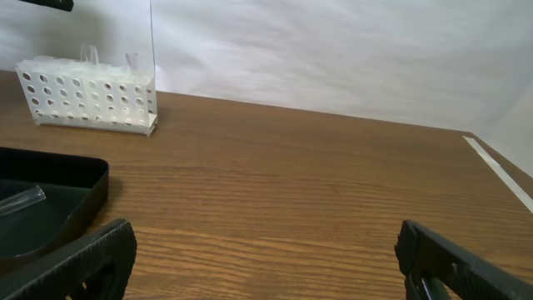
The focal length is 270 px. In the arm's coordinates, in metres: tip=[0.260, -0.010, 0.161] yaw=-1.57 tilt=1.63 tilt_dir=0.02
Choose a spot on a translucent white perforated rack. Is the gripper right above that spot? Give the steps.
Translucent white perforated rack: pixel (84, 94)
Where the gripper would land: below the picture
Gap right in the picture ≈ -0.289 m
Gap up in the picture ≈ 0.307 m
Picture right, in the arm's axes = (cos(yaw), sin(yaw)) = (cos(-1.57), sin(-1.57)) = (0.001, -1.000)
Picture up, in the arm's axes = (-sin(yaw), cos(yaw)) = (1.000, 0.001)
Move = gap right × picture right + gap up × picture up = -0.289 × (0.001, -1.000) + 0.307 × (1.000, 0.001) = (0.307, 0.289) m
Target = tip + move = (0.260, -0.010) + (0.307, 0.289) = (0.567, 0.279) m
Distance to move = √(0.307² + 0.289²) = 0.422 m
Lined up (within 0.02 m)? 0.422 ≥ 0.02, so no
